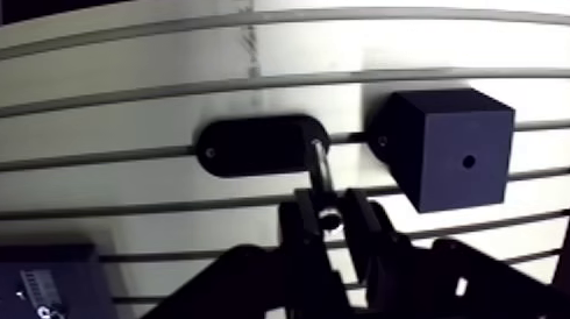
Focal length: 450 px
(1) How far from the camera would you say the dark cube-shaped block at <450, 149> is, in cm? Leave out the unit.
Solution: 29.6
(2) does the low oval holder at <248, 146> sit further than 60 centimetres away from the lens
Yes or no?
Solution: No
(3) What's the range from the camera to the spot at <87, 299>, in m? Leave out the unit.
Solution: 0.392
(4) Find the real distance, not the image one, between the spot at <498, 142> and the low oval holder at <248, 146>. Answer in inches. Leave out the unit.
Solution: 7.4
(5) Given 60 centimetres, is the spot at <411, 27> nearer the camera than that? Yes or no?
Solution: Yes
